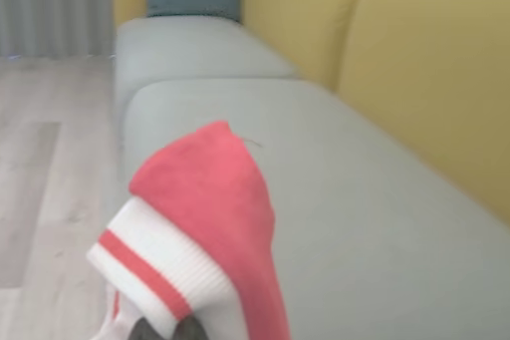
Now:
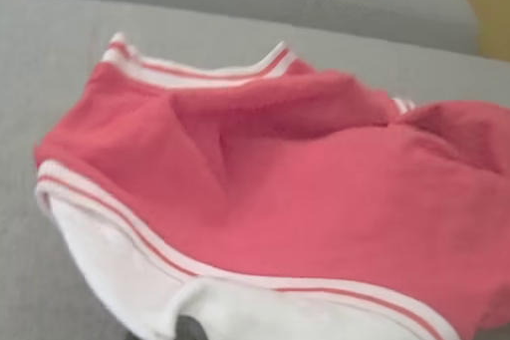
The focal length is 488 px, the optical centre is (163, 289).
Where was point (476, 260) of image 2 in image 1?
out of view
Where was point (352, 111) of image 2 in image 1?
out of view
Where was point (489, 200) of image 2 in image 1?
out of view
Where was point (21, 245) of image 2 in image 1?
out of view
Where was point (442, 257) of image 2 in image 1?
out of view
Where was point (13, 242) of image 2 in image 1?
out of view
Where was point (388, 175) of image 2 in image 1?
out of view
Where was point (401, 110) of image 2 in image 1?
out of view
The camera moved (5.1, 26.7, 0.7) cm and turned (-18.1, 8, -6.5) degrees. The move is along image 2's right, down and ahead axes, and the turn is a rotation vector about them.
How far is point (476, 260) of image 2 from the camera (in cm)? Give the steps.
In image 1: out of view, so can't triangulate
Depth ≈ 19.0 cm
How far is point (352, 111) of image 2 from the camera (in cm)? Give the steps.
In image 1: out of view, so can't triangulate
Depth ≈ 23.7 cm
